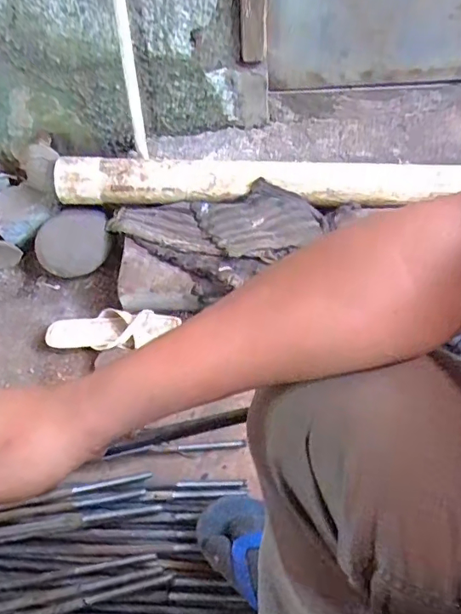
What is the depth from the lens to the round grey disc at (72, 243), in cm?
102.5
